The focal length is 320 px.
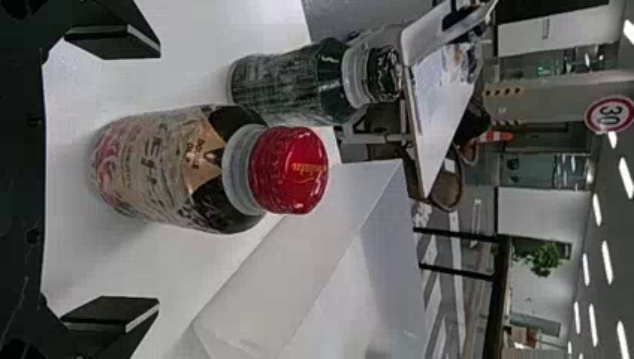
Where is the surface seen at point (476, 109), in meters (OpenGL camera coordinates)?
(0.953, 0.411, -1.935)

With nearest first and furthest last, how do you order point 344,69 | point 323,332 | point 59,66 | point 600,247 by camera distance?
point 59,66 → point 344,69 → point 323,332 → point 600,247

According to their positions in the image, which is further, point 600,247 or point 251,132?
point 600,247

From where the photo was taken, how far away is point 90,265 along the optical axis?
0.617 feet

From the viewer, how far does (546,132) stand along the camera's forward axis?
33.563 ft

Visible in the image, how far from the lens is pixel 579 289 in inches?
367.81

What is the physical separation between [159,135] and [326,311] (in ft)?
1.135

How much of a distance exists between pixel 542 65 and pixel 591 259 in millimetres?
5649

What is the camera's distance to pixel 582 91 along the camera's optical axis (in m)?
6.547

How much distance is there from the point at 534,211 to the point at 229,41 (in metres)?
12.212

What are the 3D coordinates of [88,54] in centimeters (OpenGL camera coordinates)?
(-13.0, 7.1, -18.3)

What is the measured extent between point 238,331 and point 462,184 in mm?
1677

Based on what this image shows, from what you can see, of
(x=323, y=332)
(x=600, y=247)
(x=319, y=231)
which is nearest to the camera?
(x=319, y=231)

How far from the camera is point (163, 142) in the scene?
143mm

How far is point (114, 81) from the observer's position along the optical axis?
19.5 cm

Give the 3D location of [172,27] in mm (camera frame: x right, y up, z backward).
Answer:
(-102, 106, -225)

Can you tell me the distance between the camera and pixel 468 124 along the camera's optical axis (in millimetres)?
1884

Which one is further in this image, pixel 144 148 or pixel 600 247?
pixel 600 247

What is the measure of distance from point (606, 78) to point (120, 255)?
8675mm

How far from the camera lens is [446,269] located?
7.190 feet

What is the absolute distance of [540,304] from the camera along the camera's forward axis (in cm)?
963.5

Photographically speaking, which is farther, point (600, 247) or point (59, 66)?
point (600, 247)

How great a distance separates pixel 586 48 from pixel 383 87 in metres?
11.087
